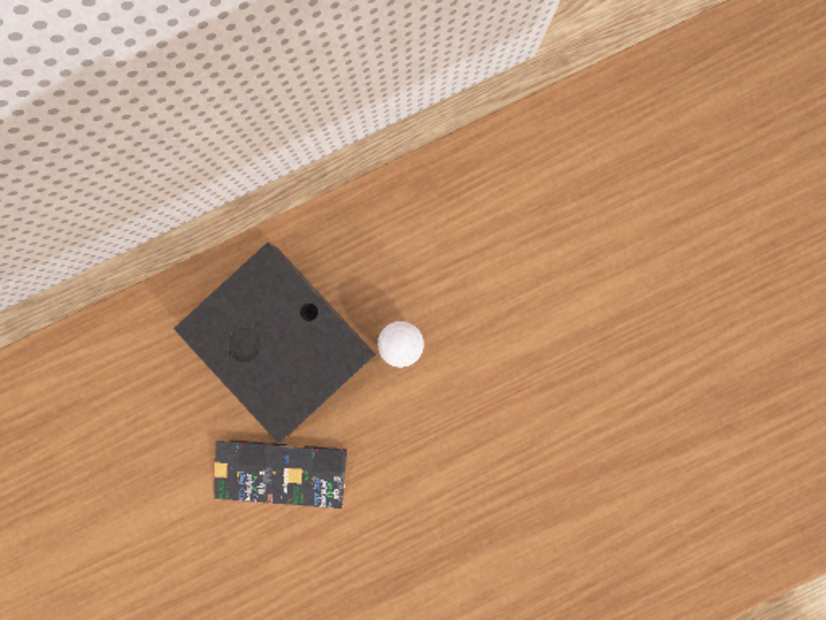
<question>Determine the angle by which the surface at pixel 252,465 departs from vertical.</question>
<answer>82 degrees</answer>
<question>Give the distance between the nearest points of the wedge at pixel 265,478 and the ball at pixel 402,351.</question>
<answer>3 inches</answer>
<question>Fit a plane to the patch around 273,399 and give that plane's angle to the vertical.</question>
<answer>90 degrees</answer>
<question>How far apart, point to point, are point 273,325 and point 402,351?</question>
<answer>4 inches</answer>
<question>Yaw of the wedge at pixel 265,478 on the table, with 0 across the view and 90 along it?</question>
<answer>4 degrees</answer>
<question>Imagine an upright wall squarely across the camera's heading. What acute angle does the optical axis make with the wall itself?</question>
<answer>1 degree</answer>
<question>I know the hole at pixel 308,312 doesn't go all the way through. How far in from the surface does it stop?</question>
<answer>1 inch</answer>
